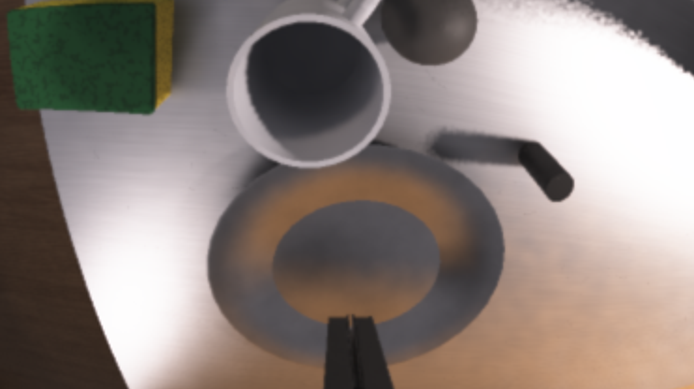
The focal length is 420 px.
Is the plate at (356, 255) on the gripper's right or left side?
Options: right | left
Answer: right
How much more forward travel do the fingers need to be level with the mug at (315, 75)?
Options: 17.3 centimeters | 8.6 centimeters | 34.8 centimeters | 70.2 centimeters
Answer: 17.3 centimeters
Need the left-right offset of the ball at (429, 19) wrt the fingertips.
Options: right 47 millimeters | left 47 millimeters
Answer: right 47 millimeters
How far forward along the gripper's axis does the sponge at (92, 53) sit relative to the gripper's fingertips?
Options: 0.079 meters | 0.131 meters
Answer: 0.131 meters
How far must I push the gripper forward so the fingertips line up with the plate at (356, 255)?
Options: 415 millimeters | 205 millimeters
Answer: 205 millimeters
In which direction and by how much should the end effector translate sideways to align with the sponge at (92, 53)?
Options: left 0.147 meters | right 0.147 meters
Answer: left 0.147 meters
